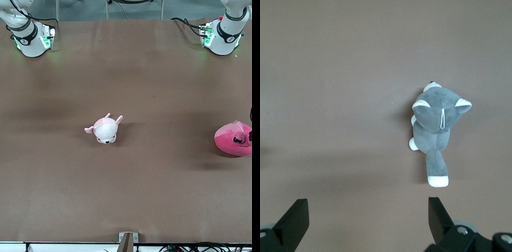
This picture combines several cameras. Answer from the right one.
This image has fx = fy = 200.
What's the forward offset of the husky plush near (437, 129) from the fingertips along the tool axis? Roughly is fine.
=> 33 cm
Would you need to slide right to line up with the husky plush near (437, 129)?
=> Yep
